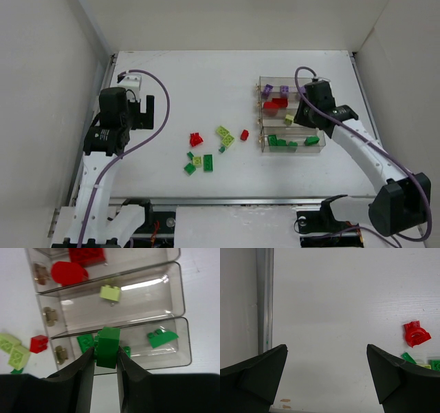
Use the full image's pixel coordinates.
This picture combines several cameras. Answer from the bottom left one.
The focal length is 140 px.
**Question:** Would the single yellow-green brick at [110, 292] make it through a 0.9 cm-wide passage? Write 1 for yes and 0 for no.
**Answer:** 0

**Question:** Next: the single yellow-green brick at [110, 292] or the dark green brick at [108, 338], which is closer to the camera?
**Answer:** The dark green brick

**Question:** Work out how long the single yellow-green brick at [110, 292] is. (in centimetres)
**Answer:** 3.4 cm

